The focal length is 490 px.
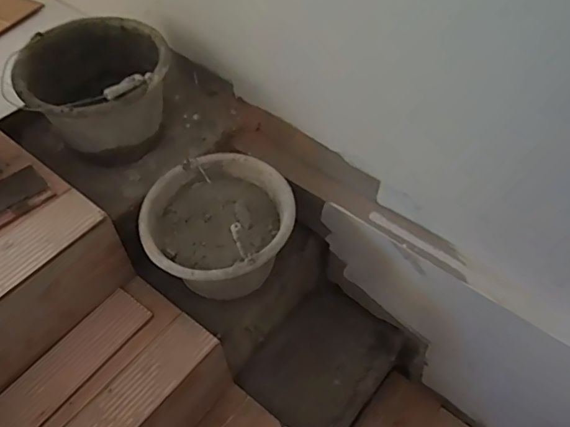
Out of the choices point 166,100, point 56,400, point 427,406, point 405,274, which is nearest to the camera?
point 56,400

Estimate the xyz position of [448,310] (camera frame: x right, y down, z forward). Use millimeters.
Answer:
(332, 197, 989)

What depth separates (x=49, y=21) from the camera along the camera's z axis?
1.256m

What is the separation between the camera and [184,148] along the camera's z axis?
1.051 metres

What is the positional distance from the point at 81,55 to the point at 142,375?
670 millimetres

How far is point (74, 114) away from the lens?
2.752ft

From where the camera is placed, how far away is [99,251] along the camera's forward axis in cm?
91.2

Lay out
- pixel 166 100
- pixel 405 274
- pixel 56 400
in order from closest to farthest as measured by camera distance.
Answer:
pixel 56 400 < pixel 405 274 < pixel 166 100

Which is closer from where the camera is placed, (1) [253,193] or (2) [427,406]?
(1) [253,193]

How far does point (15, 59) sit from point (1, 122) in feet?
0.627

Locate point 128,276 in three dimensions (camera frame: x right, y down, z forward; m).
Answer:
(-0.321, 0.130, 1.003)

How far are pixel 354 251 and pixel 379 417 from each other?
0.481m

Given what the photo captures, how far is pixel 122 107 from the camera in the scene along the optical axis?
86.3 cm

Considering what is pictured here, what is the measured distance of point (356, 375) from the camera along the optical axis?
1.145m

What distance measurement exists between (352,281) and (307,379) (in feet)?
0.826

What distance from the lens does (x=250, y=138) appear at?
3.712 feet

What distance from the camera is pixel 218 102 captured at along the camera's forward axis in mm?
1135

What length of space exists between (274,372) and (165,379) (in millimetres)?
310

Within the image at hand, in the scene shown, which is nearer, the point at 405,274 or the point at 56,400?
the point at 56,400

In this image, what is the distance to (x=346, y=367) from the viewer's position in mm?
1149

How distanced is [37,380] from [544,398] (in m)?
0.998

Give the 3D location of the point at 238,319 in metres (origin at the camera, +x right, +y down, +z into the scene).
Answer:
(-0.100, 0.229, 1.050)

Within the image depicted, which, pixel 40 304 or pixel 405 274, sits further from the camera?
pixel 405 274
